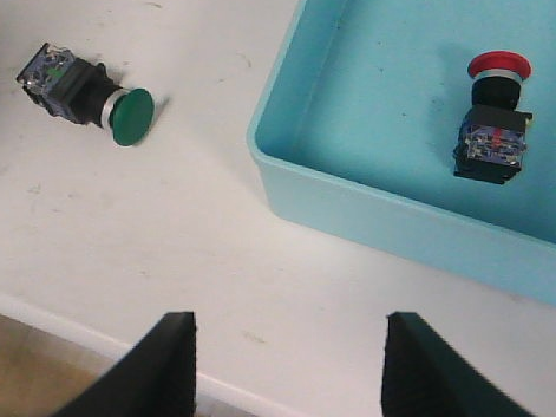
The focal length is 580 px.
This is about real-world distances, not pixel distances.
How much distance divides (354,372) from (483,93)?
18.8 centimetres

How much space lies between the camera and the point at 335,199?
0.930 ft

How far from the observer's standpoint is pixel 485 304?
34.4 centimetres

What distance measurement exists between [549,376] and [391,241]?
0.397 ft

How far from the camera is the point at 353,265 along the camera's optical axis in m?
0.35

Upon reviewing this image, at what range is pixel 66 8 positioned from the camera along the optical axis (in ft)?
1.37

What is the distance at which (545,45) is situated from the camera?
0.40 m

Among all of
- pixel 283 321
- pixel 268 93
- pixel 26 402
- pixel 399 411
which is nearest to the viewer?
pixel 399 411

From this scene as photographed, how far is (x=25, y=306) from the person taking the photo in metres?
0.34

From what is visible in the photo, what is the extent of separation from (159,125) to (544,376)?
0.926ft

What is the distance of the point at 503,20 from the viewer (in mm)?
409

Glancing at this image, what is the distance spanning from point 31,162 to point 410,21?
0.27 m

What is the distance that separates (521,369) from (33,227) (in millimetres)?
302

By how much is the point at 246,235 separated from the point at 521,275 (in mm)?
160

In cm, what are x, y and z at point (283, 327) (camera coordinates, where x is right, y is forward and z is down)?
(0.4, 33.9, 7.0)

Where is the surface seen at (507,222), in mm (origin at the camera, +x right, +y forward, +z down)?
(143, 357, 9)

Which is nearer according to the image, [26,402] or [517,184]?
[517,184]

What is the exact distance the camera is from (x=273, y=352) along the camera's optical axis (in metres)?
0.33

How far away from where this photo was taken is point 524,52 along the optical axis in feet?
1.31

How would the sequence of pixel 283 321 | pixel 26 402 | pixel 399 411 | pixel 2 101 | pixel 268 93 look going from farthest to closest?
1. pixel 26 402
2. pixel 2 101
3. pixel 283 321
4. pixel 268 93
5. pixel 399 411

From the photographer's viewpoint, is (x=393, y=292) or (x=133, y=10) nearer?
(x=393, y=292)

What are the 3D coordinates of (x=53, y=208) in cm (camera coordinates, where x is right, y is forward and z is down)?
(-13.8, 36.4, 0.0)
